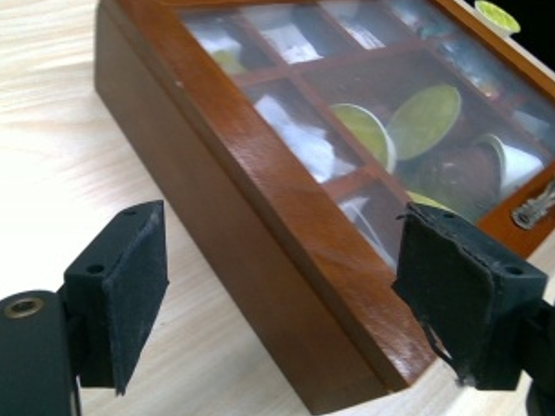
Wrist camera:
Tell me which of the point at (308, 327) and the point at (146, 260) sits nearer to the lens.
=> The point at (146, 260).
What's the depth to the point at (390, 376)?
=> 115 millimetres.
From this vantage point, how far off is the point at (326, 264)?
=> 124 millimetres.
I need to know which is nearer the camera, the point at (113, 135) or the point at (428, 227).
=> The point at (428, 227).
What is the distance between the camera and the point at (313, 342)?
=> 137 millimetres.
